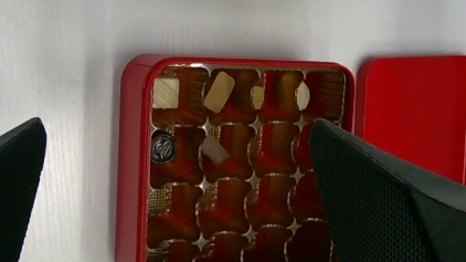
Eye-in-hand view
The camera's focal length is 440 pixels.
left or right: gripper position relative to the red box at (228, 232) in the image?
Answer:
left
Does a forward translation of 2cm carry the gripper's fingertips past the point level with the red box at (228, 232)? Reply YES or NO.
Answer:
NO.
